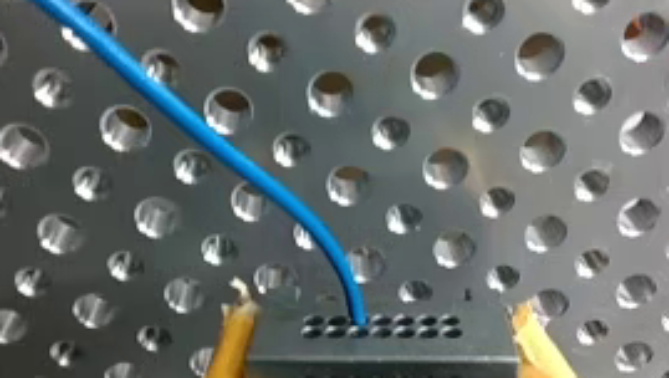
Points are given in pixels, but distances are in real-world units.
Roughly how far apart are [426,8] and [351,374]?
2.66 inches

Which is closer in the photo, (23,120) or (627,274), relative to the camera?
(23,120)

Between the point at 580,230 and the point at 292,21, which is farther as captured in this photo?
the point at 580,230

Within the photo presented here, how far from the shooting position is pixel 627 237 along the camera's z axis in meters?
0.163

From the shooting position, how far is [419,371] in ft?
0.363

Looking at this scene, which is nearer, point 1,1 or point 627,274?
point 1,1

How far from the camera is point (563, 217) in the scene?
0.160 m

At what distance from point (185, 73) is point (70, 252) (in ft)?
0.157

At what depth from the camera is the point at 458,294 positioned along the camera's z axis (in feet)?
0.552

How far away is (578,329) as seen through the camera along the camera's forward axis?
175mm

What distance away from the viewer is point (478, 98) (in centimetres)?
14.6

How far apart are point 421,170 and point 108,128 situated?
0.204 ft

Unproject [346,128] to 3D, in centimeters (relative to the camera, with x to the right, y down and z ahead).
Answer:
(0.2, -1.2, 14.8)

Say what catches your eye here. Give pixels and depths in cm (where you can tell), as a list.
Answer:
- thin blue cable (155, 90)
- perforated table (610, 133): 15.1 cm
- small grey connector (384, 354): 11.2 cm

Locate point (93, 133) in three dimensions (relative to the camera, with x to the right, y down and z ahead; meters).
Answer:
(-0.046, -0.011, 0.147)

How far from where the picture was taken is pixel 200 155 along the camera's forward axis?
0.152 m

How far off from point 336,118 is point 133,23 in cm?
4.1

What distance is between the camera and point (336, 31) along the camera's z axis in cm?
13.9
